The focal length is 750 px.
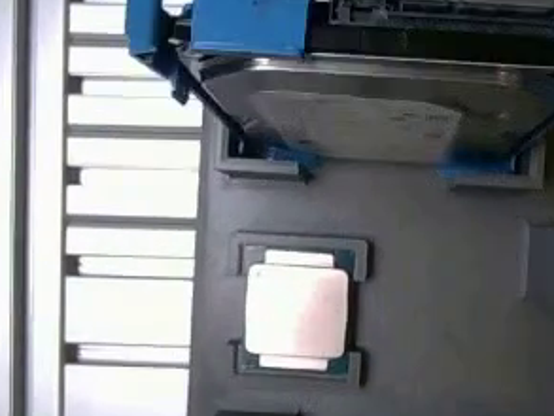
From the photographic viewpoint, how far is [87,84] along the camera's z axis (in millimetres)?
350

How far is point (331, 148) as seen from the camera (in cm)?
28.8

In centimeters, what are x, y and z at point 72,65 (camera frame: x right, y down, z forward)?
(-9.0, -6.3, 34.9)

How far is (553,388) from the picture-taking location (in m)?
0.306

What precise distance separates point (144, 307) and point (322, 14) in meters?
0.196

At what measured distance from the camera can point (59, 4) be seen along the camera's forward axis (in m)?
0.351

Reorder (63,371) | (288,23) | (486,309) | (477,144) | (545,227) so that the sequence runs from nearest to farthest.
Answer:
(288,23), (477,144), (545,227), (486,309), (63,371)

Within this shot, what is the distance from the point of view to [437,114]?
8.45 inches

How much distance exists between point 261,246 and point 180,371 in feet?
0.231

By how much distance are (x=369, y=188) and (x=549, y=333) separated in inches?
3.93

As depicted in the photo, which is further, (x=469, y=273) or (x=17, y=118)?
(x=17, y=118)

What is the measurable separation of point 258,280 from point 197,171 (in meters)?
0.060

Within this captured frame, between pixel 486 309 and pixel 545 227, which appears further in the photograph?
pixel 486 309

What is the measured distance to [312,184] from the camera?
0.325 metres

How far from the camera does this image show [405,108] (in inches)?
8.28

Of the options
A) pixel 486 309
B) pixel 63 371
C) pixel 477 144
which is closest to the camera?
pixel 477 144

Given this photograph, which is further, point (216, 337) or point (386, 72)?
point (216, 337)

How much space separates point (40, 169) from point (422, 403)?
19.9 cm

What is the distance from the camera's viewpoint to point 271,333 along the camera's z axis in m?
0.311

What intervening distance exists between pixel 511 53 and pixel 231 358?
190 millimetres

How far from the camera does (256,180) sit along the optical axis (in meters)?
0.328

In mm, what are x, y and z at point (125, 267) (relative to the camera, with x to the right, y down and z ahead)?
(-67, 27, 343)

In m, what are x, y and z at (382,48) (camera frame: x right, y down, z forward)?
(0.025, -0.037, 0.175)
